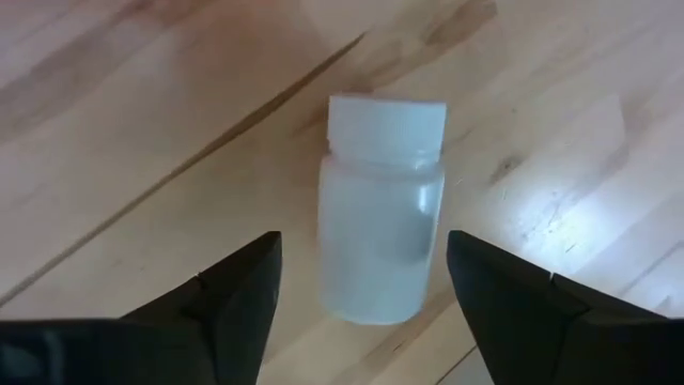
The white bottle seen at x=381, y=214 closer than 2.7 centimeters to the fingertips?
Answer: Yes.
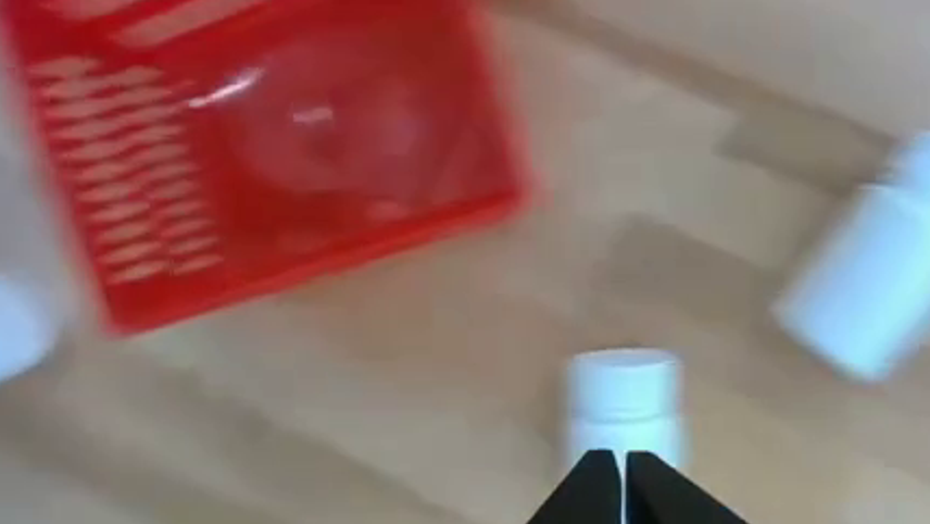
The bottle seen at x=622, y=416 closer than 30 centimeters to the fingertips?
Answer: Yes.
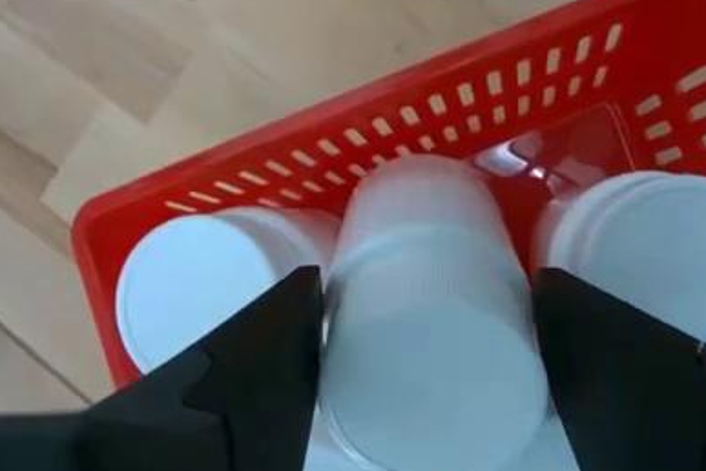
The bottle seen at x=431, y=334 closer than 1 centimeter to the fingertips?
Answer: No.
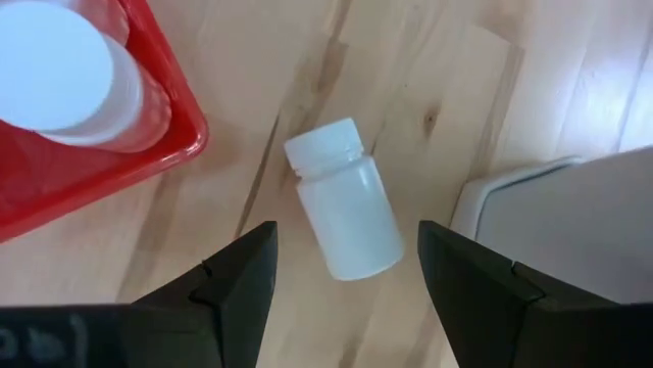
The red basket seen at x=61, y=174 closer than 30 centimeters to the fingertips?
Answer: Yes.
